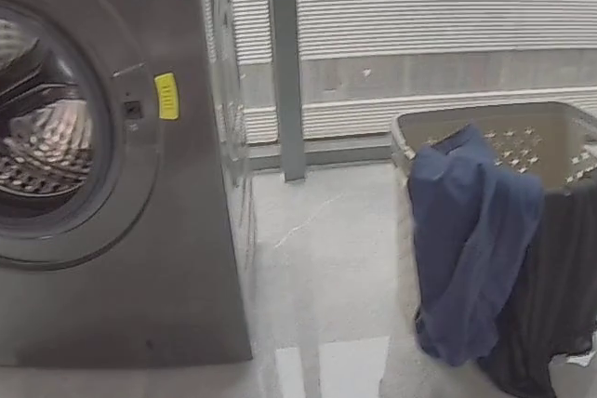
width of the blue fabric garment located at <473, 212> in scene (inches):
6
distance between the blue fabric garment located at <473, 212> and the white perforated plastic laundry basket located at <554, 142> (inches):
16
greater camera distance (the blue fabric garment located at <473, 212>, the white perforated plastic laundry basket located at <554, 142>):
white perforated plastic laundry basket
